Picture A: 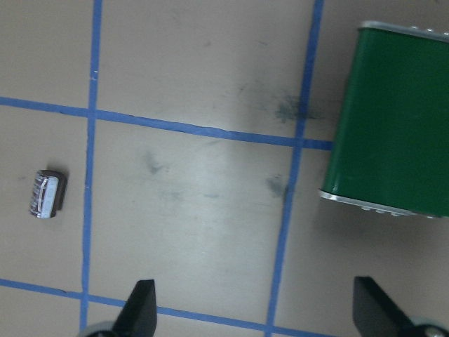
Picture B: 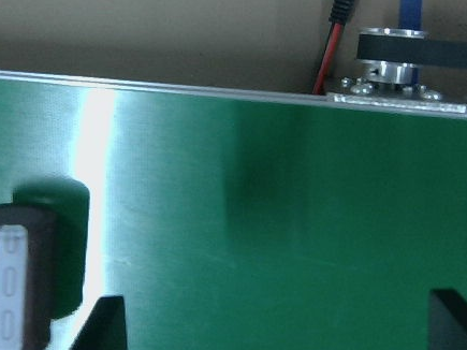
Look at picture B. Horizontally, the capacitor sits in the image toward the left.
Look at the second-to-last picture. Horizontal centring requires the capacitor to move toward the right.
